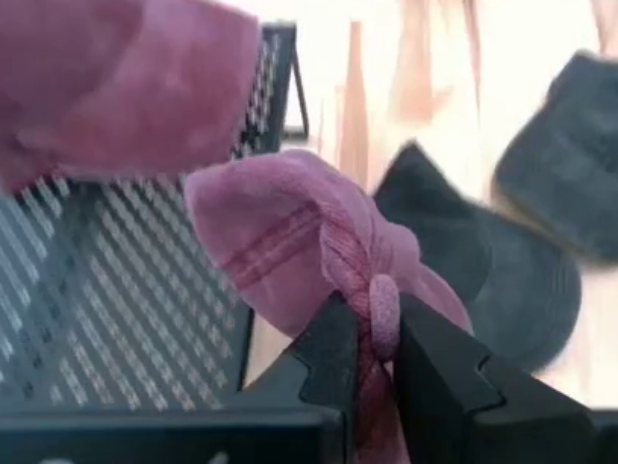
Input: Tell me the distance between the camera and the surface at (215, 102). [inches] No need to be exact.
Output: Its depth is about 12 inches.
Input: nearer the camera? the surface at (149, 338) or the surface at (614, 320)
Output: That's the surface at (149, 338).
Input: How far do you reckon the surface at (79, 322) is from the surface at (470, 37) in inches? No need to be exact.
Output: Somewhere around 19 inches.
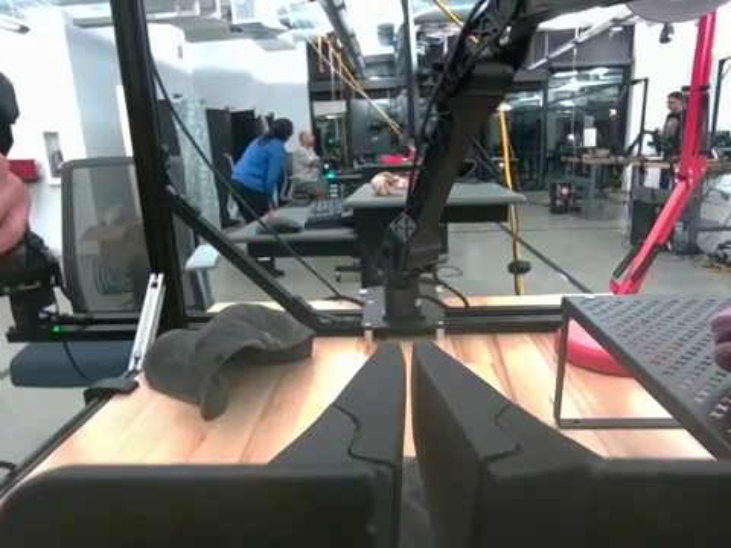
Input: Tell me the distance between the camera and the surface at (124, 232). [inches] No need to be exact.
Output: Its depth is about 72 inches.
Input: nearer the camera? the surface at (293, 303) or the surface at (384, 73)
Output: That's the surface at (293, 303).
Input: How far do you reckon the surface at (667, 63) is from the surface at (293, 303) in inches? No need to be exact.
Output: Somewhere around 209 inches.
